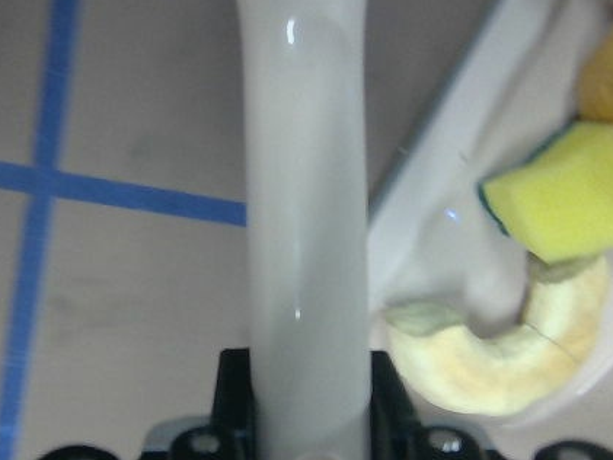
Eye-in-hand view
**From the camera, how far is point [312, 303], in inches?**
5.4

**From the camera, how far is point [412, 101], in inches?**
11.4

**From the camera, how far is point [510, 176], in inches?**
11.6

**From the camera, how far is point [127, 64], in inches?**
9.6

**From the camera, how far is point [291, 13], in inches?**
5.4

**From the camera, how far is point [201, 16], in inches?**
9.8

